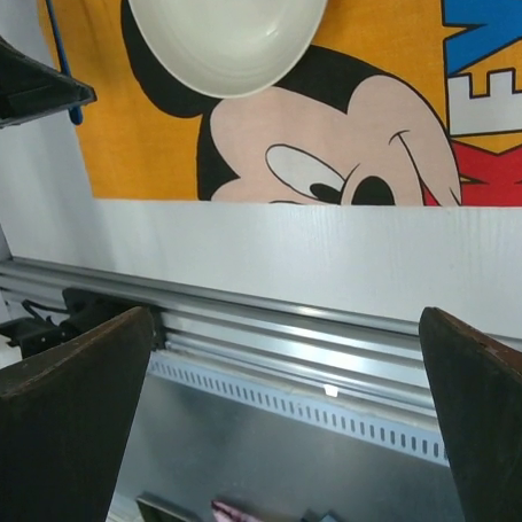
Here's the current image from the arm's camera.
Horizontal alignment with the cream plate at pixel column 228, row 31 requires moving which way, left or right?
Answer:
Left.
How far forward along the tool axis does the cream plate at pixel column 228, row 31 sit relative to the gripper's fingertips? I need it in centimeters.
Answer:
Approx. 30.0 centimeters.
